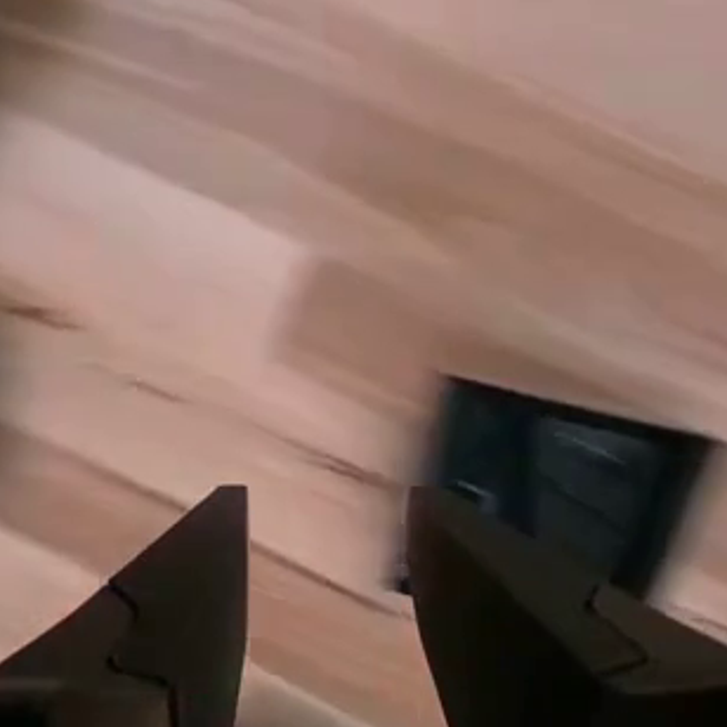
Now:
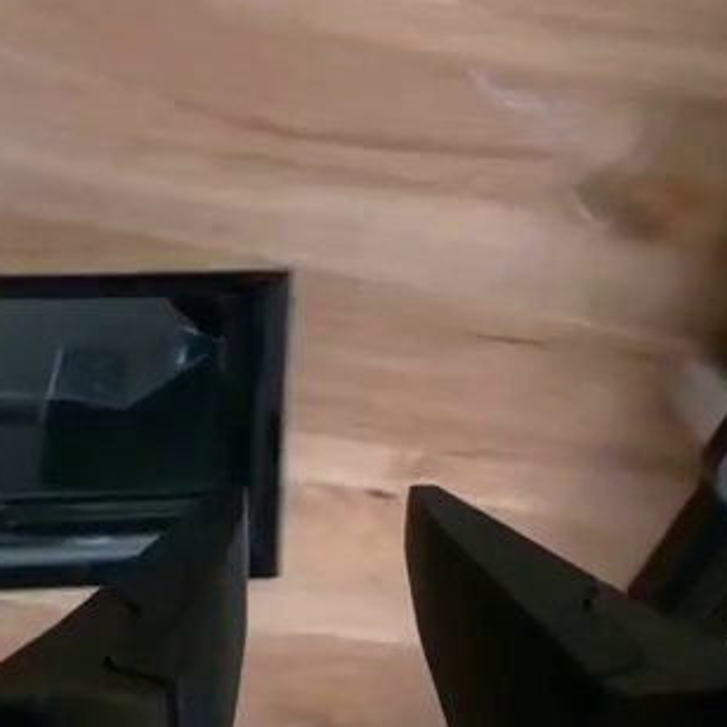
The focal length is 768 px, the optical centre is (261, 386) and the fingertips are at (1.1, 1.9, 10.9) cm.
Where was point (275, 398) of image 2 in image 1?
[666, 529]
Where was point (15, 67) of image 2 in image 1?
[572, 270]
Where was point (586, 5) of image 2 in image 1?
out of view
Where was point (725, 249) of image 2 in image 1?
out of view
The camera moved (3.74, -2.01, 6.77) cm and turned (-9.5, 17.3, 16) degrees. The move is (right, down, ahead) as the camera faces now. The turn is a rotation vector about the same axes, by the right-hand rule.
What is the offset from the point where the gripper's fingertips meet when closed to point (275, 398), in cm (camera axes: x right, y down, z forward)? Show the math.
In image 1: (666, 529)
Lens distortion: small
Corrected for the turn = (666, 529) rotated by (9.5, -17.3, -16) degrees = (408, 319)
Parallax in x = 408 − 275 = 133 px
Pixels from centre = 408 − 261 = 147 px
Depth = (focal length × move right − pixels from centre × move ahead) ÷ parallax = (768 × 3.74 − 147 × 6.77) ÷ 133 = (2872.32 − 995.19) ÷ 133 = 1877.13 ÷ 133 = 14.1 cm
Right of the camera = (x − centre x) × depth ÷ focal length = (275 − 261) × 14.1 ÷ 768 = 0.3 cm
Down from the camera = (y − centre y) × depth ÷ focal length = (398 − 386) × 14.1 ÷ 768 = 0.2 cm
Offset = (right, down, depth) − fingertips = (0.3, 0.2, 14.1) − (1.1, 1.9, 10.9) = (-0.8, -1.7, 3.2) cm
If I closed now, would that point be between the fingertips? no
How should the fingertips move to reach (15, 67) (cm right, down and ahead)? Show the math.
In image 1: (572, 270)
Lens distortion: small
Corrected for the turn = (572, 270) rotated by (9.5, -17.3, -16) degrees = (275, 99)
Parallax in x = 275 − 15 = 260 px
Pixels from centre = 275 − 261 = 14 px
Depth = (focal length × move right − pixels from centre × move ahead) ÷ parallax = (768 × 3.74 − 14 × 6.77) ÷ 260 = (2872.32 − 94.78) ÷ 260 = 2777.54 ÷ 260 = 10.7 cm
Right of the camera = (x − centre x) × depth ÷ focal length = (15 − 261) × 10.7 ÷ 768 = -3.4 cm
Down from the camera = (y − centre y) × depth ÷ focal length = (67 − 386) × 10.7 ÷ 768 = -4.4 cm
Offset = (right, down, depth) − fingertips = (-3.4, -4.4, 10.7) − (1.1, 1.9, 10.9) = (-4.5, -6.3, -0.2) cm
If I closed now, would that point be between the fingertips? no
